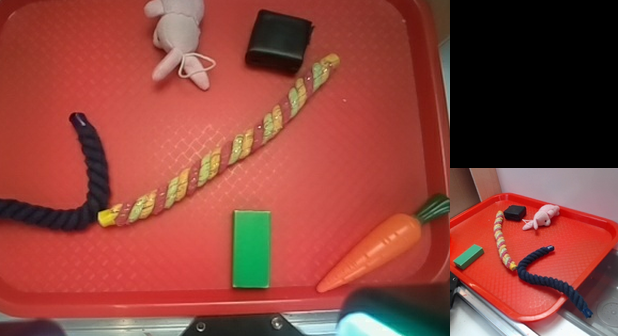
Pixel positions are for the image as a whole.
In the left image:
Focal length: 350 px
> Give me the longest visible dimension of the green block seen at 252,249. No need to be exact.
6 cm.
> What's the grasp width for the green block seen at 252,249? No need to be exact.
3 cm.
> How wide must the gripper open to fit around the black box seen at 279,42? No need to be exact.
5 cm.
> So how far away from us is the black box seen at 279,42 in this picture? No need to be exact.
29 cm.
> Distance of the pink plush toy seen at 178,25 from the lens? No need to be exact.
29 cm.
